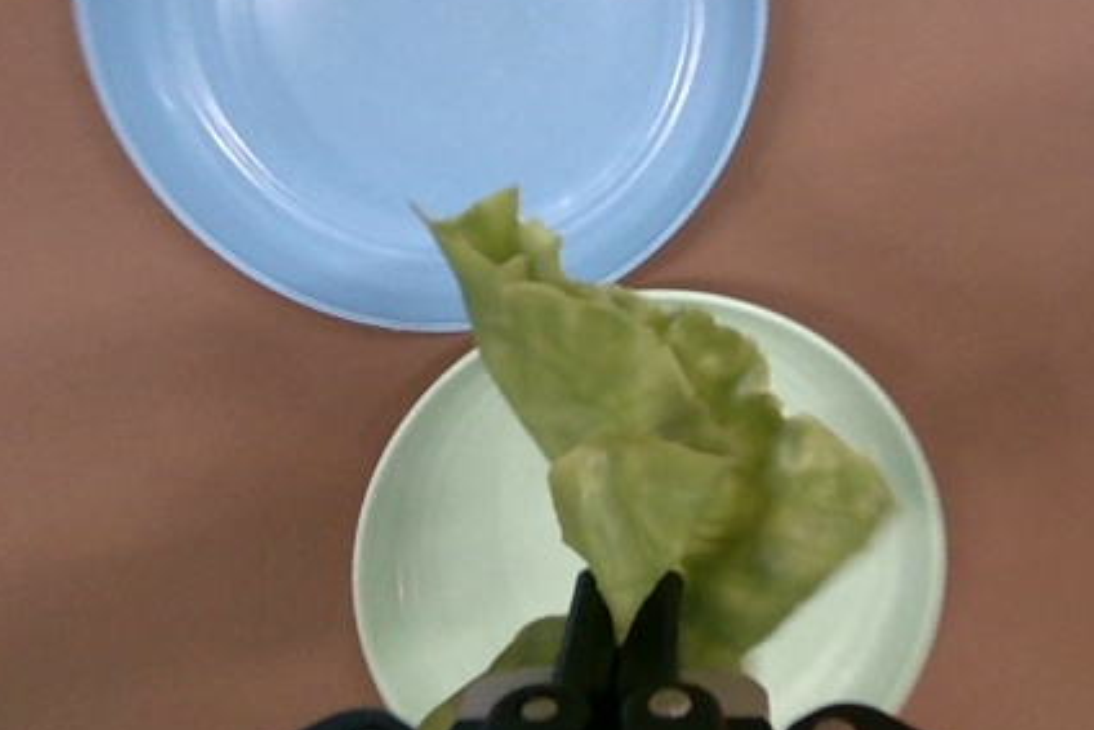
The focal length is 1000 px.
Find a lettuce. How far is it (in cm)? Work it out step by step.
Location: (685, 470)
Edges: (436, 240), (799, 603)
Span in the image = sqrt((799 - 436)^2 + (603 - 240)^2) = 513 px
True span ≈ 7.9 cm
Depth = focal length * true span / span in the image = 1000 * 7.9 / 513 = 15.4 cm
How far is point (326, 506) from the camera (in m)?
0.324
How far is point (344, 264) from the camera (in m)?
0.297
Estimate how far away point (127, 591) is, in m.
0.324
